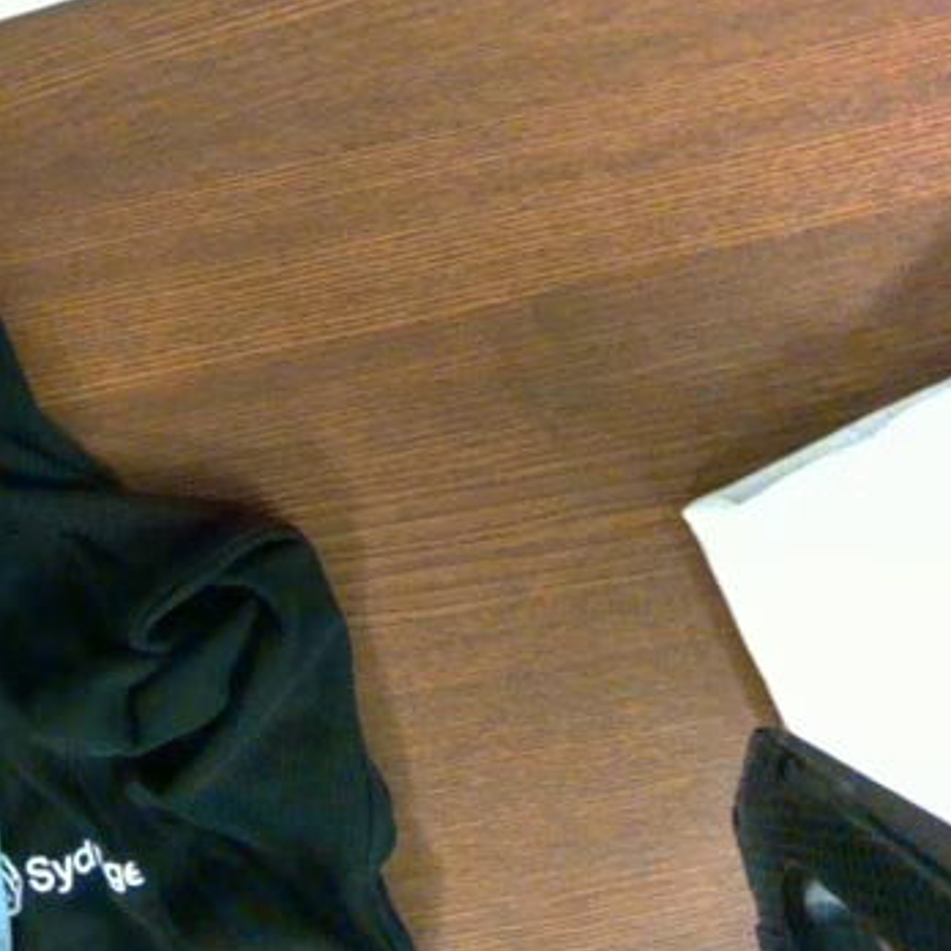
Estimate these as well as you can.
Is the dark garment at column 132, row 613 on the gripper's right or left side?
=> Left.
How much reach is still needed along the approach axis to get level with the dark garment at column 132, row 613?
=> Roughly 16.9 cm.
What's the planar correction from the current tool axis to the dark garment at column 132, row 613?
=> Left 7.1 cm and down 10.0 cm.
